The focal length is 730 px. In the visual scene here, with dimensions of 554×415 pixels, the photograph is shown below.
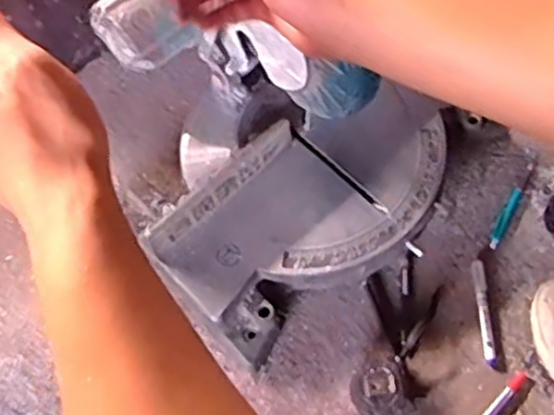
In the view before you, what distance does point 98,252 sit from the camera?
0.334 metres

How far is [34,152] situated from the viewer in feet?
1.167

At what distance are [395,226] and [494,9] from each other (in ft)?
1.556

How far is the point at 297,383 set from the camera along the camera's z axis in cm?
88.1

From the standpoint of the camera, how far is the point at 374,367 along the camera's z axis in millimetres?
843

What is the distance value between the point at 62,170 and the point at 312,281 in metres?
0.552

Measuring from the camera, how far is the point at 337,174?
2.955 feet

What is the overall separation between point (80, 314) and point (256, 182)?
576mm

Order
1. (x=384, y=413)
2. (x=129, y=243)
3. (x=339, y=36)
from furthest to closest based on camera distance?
1. (x=384, y=413)
2. (x=339, y=36)
3. (x=129, y=243)

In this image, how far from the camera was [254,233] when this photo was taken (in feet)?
2.835

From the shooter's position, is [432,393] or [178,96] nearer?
[432,393]

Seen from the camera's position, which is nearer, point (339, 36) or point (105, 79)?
point (339, 36)

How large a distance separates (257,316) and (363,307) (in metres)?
0.138

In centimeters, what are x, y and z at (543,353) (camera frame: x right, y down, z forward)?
(31.7, 17.4, 86.0)

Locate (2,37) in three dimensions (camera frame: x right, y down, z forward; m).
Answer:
(-0.134, -0.083, 0.367)

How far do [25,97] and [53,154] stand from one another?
31 mm

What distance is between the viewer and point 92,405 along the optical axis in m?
0.311

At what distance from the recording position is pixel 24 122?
14.03 inches

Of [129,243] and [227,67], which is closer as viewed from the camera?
[129,243]

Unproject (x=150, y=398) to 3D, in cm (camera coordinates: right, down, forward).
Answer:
(-5.2, 7.8, 30.6)

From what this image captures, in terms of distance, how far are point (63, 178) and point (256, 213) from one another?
53.1 centimetres

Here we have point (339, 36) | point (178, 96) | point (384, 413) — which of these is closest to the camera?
point (339, 36)

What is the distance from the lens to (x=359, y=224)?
87.3 cm
